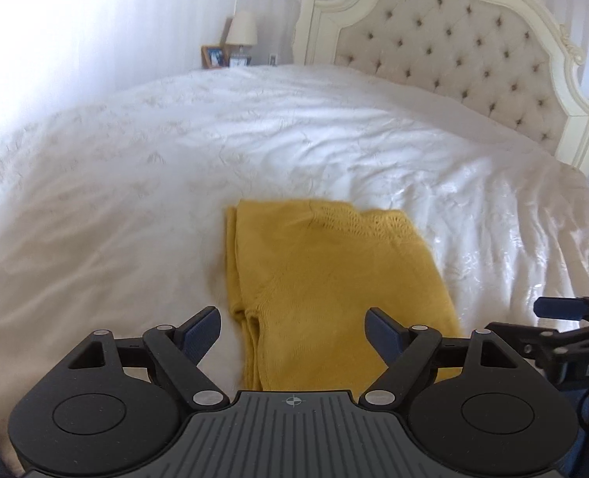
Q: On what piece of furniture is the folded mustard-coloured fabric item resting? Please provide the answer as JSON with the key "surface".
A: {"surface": "bed"}
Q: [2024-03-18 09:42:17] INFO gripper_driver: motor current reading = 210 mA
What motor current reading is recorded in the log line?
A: It is 210 mA.
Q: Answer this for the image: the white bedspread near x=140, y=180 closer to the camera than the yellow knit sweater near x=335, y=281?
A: No
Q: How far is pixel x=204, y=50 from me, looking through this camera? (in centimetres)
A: 141.0
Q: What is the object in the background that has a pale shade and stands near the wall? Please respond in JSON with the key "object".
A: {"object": "lamp"}
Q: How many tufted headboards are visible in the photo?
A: There is one tufted headboard visible.
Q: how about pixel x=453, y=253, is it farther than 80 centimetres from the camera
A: No
